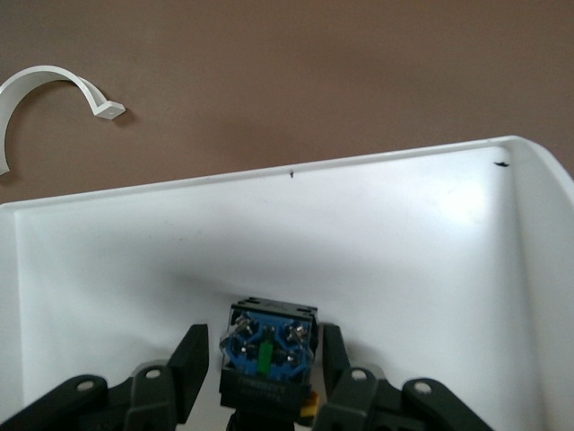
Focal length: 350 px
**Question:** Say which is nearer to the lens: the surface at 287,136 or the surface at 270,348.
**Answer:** surface at 270,348

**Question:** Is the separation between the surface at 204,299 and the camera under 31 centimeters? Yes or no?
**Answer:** Yes.

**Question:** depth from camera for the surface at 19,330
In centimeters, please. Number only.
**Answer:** 19

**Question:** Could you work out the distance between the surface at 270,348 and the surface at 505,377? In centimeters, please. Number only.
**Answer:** 10

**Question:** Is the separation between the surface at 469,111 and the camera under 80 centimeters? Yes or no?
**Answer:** Yes.

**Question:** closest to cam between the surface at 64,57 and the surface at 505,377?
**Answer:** surface at 505,377

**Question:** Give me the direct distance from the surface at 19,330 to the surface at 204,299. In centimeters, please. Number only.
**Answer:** 11

